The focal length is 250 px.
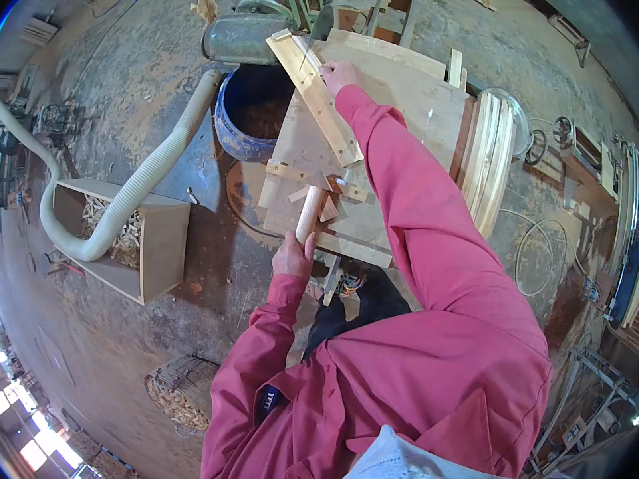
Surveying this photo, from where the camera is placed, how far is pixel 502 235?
137.2cm

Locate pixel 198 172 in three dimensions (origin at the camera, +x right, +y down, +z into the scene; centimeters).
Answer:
(-78.1, -43.7, 142.3)

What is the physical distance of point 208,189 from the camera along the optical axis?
4.733 feet

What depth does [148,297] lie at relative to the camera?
110.6 cm

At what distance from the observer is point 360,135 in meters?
0.391

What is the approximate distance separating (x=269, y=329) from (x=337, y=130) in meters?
0.456

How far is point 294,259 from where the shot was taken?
541 millimetres

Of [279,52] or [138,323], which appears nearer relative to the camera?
[279,52]

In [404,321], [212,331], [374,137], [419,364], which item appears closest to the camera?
[419,364]

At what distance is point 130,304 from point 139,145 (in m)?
1.379

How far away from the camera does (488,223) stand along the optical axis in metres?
0.523

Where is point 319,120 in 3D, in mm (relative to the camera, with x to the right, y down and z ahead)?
(2, -281, 532)

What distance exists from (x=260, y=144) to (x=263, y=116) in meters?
0.502

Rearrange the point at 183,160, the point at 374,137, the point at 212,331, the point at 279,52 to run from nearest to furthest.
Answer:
the point at 374,137 → the point at 279,52 → the point at 183,160 → the point at 212,331

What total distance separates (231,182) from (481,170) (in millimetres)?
1328

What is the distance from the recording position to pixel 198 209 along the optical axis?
1473 millimetres

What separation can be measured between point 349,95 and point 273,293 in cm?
44.1

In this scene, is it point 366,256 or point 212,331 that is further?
point 212,331

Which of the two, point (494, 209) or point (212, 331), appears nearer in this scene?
point (494, 209)

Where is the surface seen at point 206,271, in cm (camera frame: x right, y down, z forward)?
(-77.3, 21.9, 155.5)

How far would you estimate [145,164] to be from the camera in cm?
93.9

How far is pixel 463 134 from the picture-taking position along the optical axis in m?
0.518

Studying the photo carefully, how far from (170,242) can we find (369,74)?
1304 millimetres
